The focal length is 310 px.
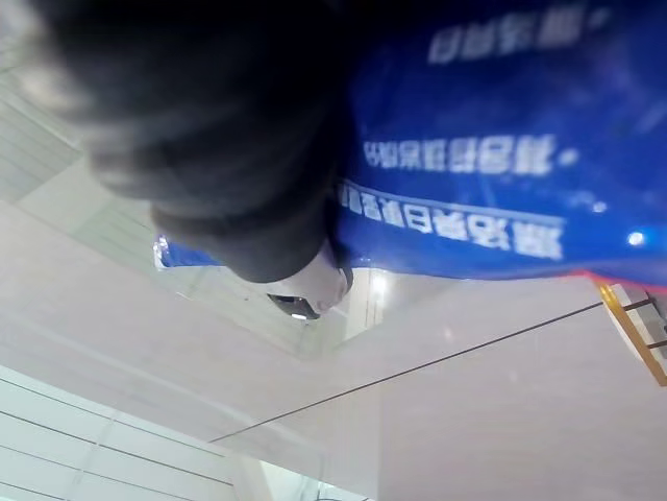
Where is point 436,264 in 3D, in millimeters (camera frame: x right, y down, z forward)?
(33, 1, 93)

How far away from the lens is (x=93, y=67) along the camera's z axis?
41 mm

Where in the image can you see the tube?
[501,157]

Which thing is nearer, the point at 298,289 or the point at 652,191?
the point at 652,191

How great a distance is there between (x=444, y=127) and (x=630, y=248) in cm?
4.5

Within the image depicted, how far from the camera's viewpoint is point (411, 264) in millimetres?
84

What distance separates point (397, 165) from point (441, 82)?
20mm

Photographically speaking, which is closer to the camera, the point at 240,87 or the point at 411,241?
the point at 240,87

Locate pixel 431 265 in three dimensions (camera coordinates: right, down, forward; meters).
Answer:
(0.032, 0.001, 0.093)

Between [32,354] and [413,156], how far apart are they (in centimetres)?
134.6

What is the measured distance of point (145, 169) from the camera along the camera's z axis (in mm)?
52

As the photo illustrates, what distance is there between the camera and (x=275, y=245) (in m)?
0.070

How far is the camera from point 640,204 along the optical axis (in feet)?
0.186

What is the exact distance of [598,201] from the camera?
0.064 m

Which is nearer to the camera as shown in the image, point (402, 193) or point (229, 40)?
point (229, 40)

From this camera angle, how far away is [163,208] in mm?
60

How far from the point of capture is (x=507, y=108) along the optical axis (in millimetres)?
69
